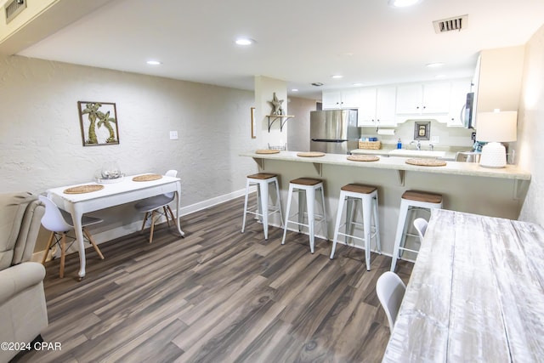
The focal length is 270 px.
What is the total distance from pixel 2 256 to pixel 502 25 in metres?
3.60

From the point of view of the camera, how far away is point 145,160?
3.79 m

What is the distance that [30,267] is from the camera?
1.72 meters

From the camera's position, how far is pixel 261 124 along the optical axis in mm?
3998

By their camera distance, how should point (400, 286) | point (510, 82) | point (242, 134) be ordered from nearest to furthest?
point (400, 286) < point (510, 82) < point (242, 134)

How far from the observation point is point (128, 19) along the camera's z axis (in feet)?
5.87

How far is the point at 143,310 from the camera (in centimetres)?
213

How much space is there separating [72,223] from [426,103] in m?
5.20

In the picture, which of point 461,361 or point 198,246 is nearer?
point 461,361

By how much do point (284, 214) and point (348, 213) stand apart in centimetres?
96

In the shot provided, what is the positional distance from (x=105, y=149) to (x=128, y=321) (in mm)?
2183

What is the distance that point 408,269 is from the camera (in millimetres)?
2678

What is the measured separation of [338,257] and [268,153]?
1.55 meters

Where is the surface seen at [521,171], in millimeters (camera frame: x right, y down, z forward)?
(1867, -76, 2055)

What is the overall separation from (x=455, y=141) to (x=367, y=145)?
4.65ft

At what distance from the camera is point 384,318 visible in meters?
1.99

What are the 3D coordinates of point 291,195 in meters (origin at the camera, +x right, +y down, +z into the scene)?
(0.24, 0.16, 3.30)

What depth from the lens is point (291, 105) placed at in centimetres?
669

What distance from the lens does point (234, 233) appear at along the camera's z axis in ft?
11.9

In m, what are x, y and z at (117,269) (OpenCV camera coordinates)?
(-1.55, 0.89, 2.76)

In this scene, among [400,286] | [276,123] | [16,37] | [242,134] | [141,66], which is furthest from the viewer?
[242,134]

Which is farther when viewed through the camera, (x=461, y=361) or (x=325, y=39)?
(x=325, y=39)
